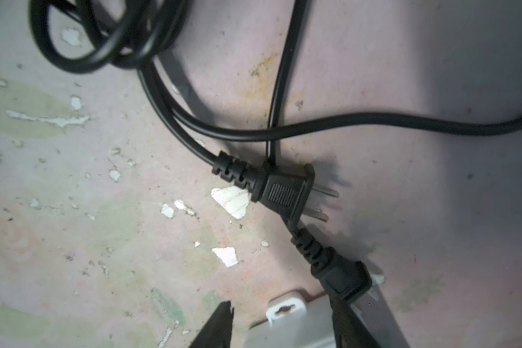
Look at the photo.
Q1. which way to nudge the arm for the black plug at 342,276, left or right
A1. right

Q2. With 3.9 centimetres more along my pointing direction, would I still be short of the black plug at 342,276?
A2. no

